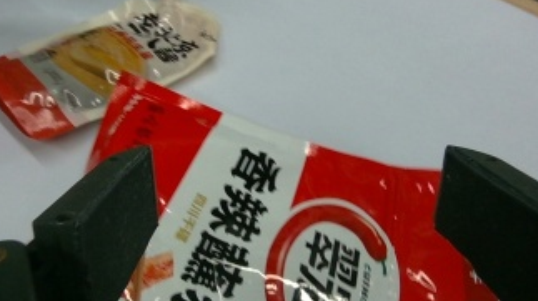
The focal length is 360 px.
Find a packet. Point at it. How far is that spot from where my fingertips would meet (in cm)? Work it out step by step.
Where the fingertips would meet: at (294, 162), depth ≈ 11.2 cm
Packet: at (150, 39), depth ≈ 26.0 cm
Forward = object depth - fingertip depth = 26.0 - 11.2 = 14.8 cm
Right of the fingertips ≈ -9.2 cm
Down from the fingertips ≈ -8.0 cm
Total distance = √(forward² + right² + down²) = √(14.8² + (-9.2)² + (-8.0)²) = 19.2 cm
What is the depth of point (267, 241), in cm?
18.0
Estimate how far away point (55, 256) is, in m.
0.063
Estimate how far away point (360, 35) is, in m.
0.310
